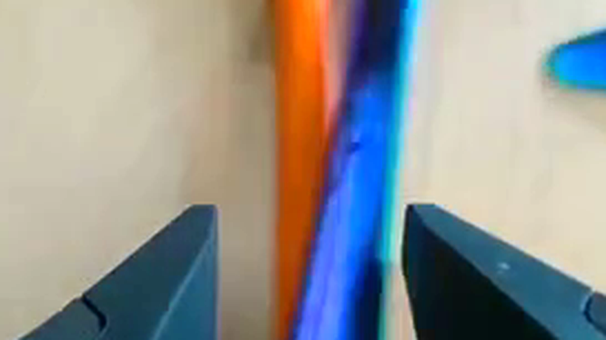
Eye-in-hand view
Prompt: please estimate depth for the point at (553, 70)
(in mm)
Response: The distance from the camera to the point at (553, 70) is 142 millimetres.

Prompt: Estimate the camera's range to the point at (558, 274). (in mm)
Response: The camera depth at the point at (558, 274) is 83 millimetres.

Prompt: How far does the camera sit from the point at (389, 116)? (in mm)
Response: In this image, the depth of the point at (389, 116) is roughly 131 millimetres.

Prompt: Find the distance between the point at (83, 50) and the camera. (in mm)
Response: The point at (83, 50) appears at a camera distance of 131 millimetres.

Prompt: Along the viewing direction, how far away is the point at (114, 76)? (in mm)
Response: From where the picture was taken, the point at (114, 76) is about 130 millimetres away.

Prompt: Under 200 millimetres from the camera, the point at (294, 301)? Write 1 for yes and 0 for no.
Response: 1

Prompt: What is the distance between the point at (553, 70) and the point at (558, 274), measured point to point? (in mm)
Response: A string stretched from the point at (553, 70) to the point at (558, 274) would measure 70 millimetres.

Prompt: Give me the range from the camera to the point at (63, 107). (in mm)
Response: Along the camera's viewing axis, the point at (63, 107) is 127 millimetres out.

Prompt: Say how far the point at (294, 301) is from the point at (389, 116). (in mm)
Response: In the real scene, the point at (294, 301) and the point at (389, 116) are separated by 38 millimetres, point to point.

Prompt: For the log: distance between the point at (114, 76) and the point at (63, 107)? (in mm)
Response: The point at (63, 107) lies at a distance from the point at (114, 76) of about 11 millimetres.

